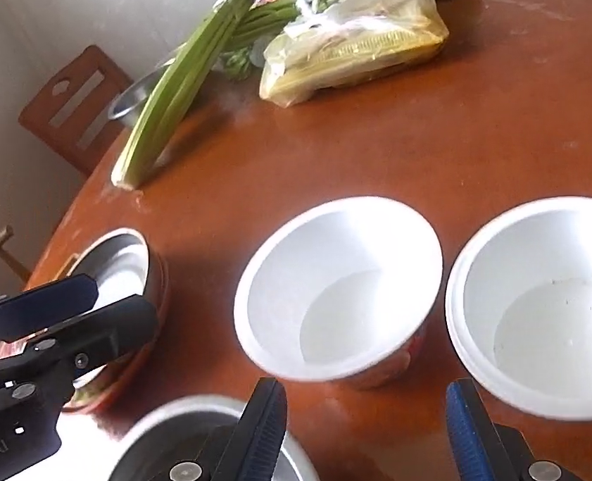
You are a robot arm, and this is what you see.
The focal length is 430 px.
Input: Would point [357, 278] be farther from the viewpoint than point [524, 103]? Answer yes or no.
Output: no
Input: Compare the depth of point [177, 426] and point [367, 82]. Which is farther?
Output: point [367, 82]
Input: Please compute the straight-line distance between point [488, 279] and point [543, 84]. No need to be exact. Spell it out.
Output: two hundred fifty-five millimetres
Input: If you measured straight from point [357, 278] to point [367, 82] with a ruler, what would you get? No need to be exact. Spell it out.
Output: two hundred seventy-six millimetres
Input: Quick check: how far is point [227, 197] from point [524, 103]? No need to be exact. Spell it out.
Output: two hundred eighty-two millimetres
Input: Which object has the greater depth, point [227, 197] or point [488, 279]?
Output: point [227, 197]
